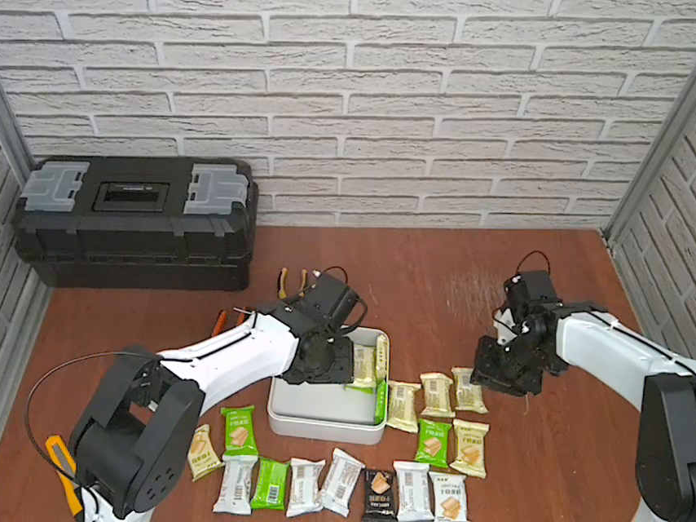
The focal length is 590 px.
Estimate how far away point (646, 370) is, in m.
0.56
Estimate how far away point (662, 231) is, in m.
1.12
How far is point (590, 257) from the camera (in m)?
1.20
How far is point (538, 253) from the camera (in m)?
0.85
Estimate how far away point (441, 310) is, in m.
1.10
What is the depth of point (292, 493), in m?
0.88
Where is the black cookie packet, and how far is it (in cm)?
(379, 484), 87.6 cm
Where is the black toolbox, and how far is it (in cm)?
(153, 223), 99.7 cm
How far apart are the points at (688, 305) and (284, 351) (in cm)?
78.9
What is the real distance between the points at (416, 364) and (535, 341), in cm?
31.9
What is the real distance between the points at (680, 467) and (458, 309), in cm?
62.6
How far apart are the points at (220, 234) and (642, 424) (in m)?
0.68
